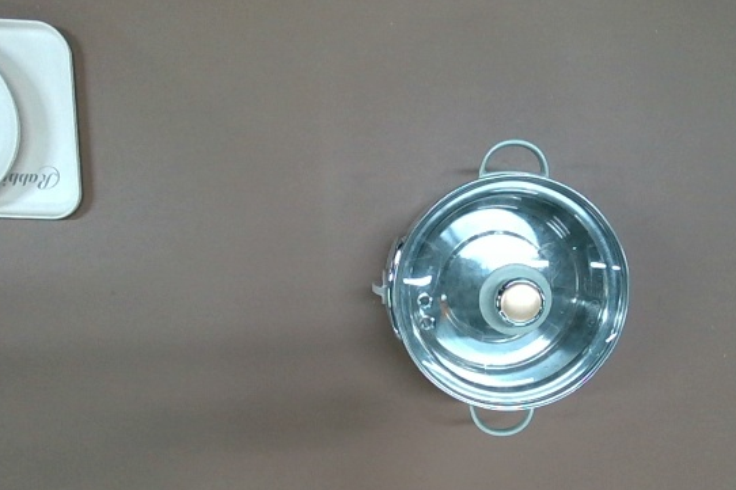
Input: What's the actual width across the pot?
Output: Around 9.4 in.
